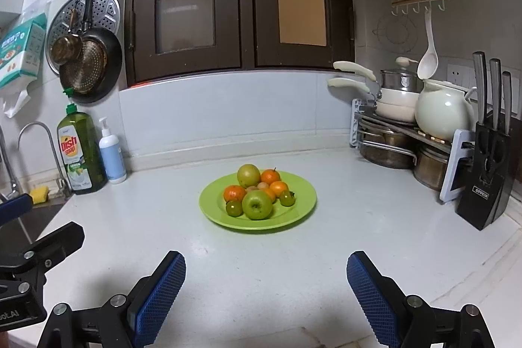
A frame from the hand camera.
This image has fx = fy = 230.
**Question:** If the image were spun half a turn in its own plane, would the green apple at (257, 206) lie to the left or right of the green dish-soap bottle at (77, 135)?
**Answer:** left

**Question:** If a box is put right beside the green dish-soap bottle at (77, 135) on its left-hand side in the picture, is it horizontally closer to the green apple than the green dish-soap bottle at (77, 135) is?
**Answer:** no

